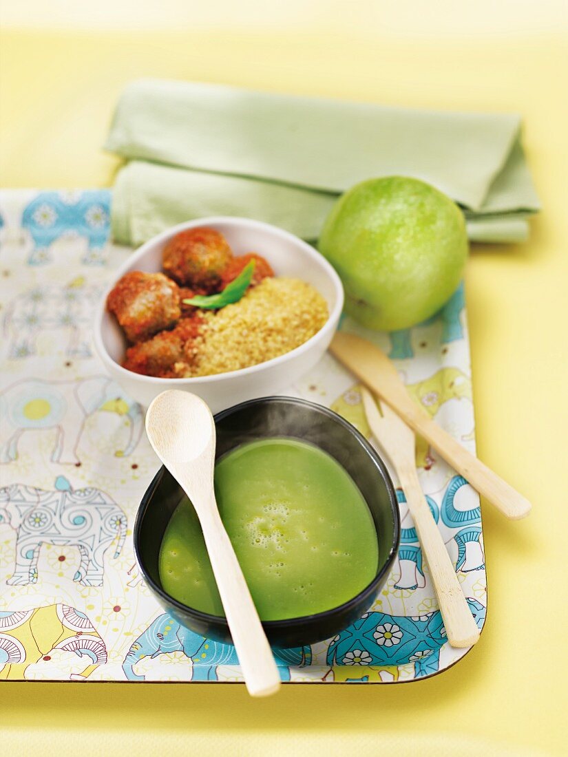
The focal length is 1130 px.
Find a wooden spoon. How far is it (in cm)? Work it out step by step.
Position in the image: (194, 475)
Edges: (166, 391), (266, 694)
Apparent size = sqrt((266 - 166)^2 + (694 - 391)^2) = 319 px
True size: about 13.3 cm
Depth = focal length * true size / apparent size = 1130 * 13.3 / 319 = 47.1 cm
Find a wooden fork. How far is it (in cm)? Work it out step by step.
Position in the image: (423, 521)
Edges: (363, 387), (470, 645)
Apparent size = sqrt((470 - 363)^2 + (645 - 387)^2) = 279 px
True size: about 12.6 cm
Depth = focal length * true size / apparent size = 1130 * 12.6 / 279 = 51.0 cm
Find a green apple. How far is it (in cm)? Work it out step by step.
Position in the image: (395, 250)
Edges: (389, 176), (401, 327)
Apparent size = sqrt((401 - 389)^2 + (327 - 176)^2) = 151 px
True size: about 7.7 cm
Depth = focal length * true size / apparent size = 1130 * 7.7 / 151 = 57.6 cm
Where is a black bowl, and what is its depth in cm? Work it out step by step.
Position in the image: (252, 431)
Edges: (157, 599), (370, 446)
Apparent size = sqrt((370 - 157)^2 + (599 - 446)^2) = 262 px
True size: about 11.2 cm
Depth = focal length * true size / apparent size = 1130 * 11.2 / 262 = 48.3 cm
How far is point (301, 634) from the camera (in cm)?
44.4
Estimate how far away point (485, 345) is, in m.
0.601
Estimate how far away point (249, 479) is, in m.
0.500
